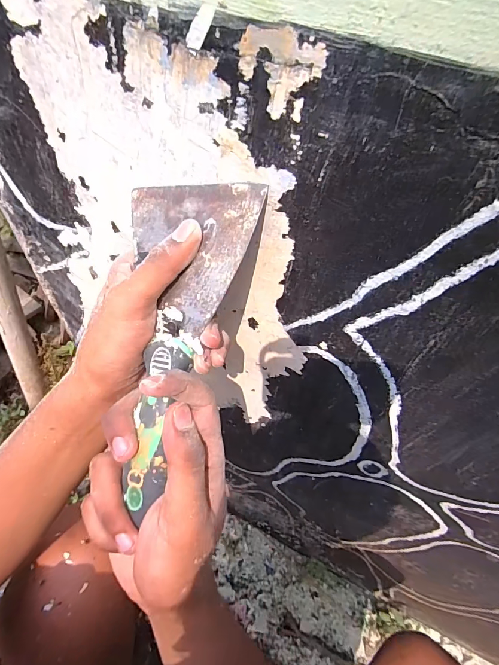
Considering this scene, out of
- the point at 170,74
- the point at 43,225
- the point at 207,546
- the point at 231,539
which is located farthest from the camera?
the point at 231,539

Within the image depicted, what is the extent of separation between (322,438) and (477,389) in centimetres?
17.1

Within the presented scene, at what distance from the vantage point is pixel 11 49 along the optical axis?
202 millimetres

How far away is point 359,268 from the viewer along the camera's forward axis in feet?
0.688

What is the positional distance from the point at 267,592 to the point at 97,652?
0.452 meters

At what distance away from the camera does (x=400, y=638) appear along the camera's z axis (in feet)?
1.249

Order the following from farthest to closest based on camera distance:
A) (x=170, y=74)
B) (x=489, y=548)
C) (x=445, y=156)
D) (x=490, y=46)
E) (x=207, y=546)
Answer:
(x=489, y=548)
(x=207, y=546)
(x=170, y=74)
(x=445, y=156)
(x=490, y=46)

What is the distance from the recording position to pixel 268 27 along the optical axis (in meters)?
0.146

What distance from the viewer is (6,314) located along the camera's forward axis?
597mm

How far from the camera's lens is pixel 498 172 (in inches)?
5.73

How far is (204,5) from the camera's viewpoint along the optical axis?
15.0 cm

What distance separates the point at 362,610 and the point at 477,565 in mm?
377

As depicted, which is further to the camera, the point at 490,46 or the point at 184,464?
the point at 184,464

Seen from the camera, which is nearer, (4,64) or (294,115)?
(294,115)

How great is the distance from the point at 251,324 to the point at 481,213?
6.78 inches

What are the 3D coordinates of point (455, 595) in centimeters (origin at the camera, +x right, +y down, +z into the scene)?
(29.2, 37.3, 52.2)

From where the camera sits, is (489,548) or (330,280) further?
(489,548)

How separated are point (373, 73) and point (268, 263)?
0.390ft

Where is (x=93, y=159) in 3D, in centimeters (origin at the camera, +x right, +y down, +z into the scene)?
(-10.5, -11.7, 23.9)

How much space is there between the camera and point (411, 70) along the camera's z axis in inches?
5.31

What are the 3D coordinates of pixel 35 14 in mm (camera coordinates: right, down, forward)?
(-112, -166, 182)

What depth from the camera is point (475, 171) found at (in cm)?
14.9

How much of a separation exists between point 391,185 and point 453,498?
0.305 metres
